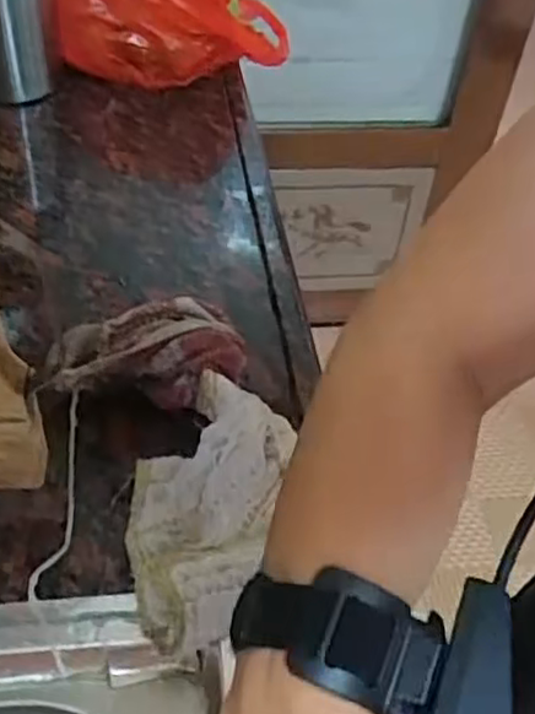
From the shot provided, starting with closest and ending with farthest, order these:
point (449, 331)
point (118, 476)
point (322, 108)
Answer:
1. point (449, 331)
2. point (118, 476)
3. point (322, 108)

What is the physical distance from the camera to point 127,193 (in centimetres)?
76.1

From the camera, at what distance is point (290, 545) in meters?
0.266

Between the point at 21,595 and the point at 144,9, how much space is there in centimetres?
69.7

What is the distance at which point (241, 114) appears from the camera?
2.946 ft

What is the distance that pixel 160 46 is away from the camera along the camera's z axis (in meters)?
0.909

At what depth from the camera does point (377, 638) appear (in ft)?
0.828

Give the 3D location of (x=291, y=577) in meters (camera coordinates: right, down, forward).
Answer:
(0.008, 0.073, 0.264)

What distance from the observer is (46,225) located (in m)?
0.705

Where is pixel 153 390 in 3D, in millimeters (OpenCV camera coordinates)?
(-78, 23, 534)

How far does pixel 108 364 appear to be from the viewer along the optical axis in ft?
1.628

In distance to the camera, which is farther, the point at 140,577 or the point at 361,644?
the point at 140,577

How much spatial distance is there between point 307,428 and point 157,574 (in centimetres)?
18.4

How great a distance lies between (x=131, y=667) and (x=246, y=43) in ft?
2.656

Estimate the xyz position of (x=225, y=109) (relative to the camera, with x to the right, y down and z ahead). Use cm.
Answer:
(-4.9, -28.9, 89.8)

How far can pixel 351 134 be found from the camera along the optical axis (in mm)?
1887

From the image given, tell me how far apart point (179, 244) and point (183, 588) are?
0.360 m

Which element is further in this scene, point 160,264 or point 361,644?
point 160,264

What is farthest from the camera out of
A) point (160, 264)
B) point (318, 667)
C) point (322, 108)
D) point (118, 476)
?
point (322, 108)

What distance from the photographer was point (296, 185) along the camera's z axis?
192.8 cm

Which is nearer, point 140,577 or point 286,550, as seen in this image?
point 286,550

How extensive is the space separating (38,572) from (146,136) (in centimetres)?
54.0

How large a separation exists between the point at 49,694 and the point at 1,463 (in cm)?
12.3
